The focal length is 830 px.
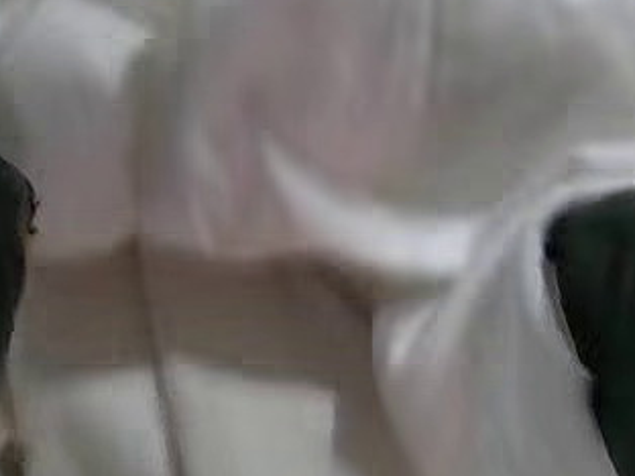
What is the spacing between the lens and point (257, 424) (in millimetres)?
154

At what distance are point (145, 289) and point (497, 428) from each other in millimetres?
77

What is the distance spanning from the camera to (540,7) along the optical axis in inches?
4.93

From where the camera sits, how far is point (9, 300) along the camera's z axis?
9.4cm

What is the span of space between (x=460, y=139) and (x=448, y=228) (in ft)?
0.04

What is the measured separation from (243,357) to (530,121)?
7.0cm

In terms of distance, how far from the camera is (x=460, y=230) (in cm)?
12.6

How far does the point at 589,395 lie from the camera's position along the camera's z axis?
0.306ft

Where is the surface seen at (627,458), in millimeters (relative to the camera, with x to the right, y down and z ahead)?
(30, 22, 86)

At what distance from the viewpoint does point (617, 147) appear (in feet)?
0.42

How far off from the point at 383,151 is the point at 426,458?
46mm

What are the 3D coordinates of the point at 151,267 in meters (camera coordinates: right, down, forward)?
(-0.032, 0.006, 0.158)

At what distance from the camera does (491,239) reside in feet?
0.39

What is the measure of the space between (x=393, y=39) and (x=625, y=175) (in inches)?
1.54

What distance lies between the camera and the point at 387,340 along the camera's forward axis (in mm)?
125

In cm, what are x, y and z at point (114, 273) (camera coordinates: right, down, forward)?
(-4.0, 0.7, 15.9)

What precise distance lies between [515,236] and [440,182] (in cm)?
1.9

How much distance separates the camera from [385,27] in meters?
0.13
